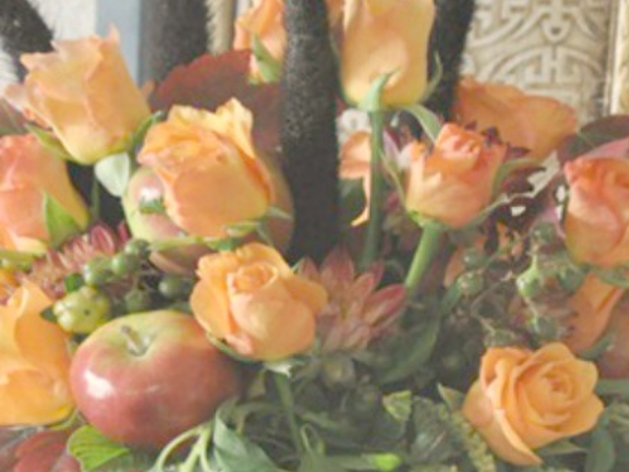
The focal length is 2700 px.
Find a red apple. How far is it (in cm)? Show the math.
Position in the image: (150, 378)
Edge pixels: (71, 387), (238, 367)
Size in the image = sqrt((238 - 71)^2 + (387 - 367)^2) = 168 px
Actual size ≈ 7.4 cm
Depth = focal length * actual size / size in the image = 2700 * 7.4 / 168 = 118.9 cm
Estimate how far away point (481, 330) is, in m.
1.233
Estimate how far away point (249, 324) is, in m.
1.149
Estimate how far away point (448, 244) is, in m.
1.252
